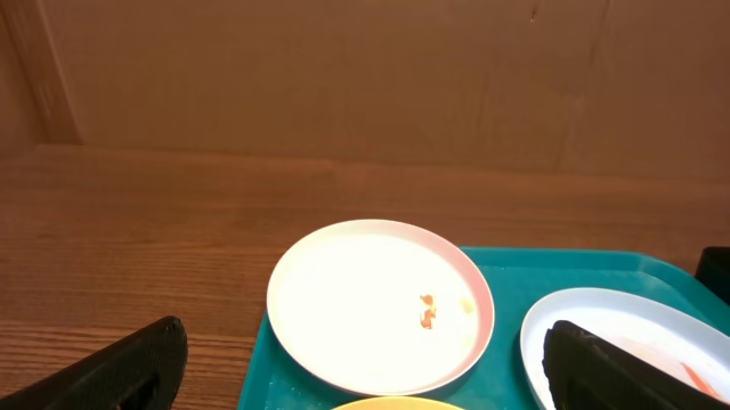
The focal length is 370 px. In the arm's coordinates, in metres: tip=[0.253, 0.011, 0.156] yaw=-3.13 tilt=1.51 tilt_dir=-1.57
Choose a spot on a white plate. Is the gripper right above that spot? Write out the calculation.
White plate: pixel (356, 273)
Spot straight below the gripper: below the image
Offset right in the image ≈ 0.001 m
Offset up in the image ≈ 0.208 m
Image right, in the arm's axes = (cos(yaw), sin(yaw)) = (cos(-3.13), sin(-3.13)) = (-1.000, -0.012)
Image up, in the arm's axes = (-sin(yaw), cos(yaw)) = (0.012, -1.000)
Move = offset right · image right + offset up · image up = 0.001 · (-1.000, -0.012) + 0.208 · (0.012, -1.000) = (0.001, -0.208) m
New position = tip + move = (0.253, 0.011) + (0.001, -0.208) = (0.254, -0.197) m
Length of the move = √(0.001² + (-0.208)²) = 0.208 m
Lined up (within 0.02 m)? 0.208 ≥ 0.02, so no
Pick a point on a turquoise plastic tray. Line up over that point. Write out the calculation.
Turquoise plastic tray: pixel (526, 272)
Spot straight below the gripper: below the image
Offset right in the image ≈ 0.179 m
Offset up in the image ≈ 0.234 m
Image right, in the arm's axes = (cos(yaw), sin(yaw)) = (cos(-3.13), sin(-3.13)) = (-1.000, -0.012)
Image up, in the arm's axes = (-sin(yaw), cos(yaw)) = (0.012, -1.000)
Move = offset right · image right + offset up · image up = 0.179 · (-1.000, -0.012) + 0.234 · (0.012, -1.000) = (-0.176, -0.236) m
New position = tip + move = (0.253, 0.011) + (-0.176, -0.236) = (0.077, -0.225) m
Length of the move = √((-0.176)² + (-0.236)²) = 0.294 m
Lined up already (within 0.02 m)? 0.294 ≥ 0.02, so no
